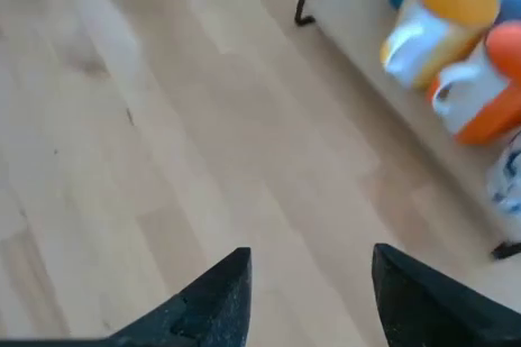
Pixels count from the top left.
Would nudging the white handle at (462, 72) a little to the right in the camera's view make the gap between the white handle and the gripper larger or smaller? Larger.
If a vertical line through the gripper splits the frame and I delete the piece holding the white handle, is it the right or left piece that gets deleted? Right.
If the mug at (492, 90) were moved to the opposite side of the gripper, would it then be to the left of the gripper from the camera's view? Yes.
Turning the photo upside down by flipping it top to bottom, on which side would the mug appear, left or right? Right.
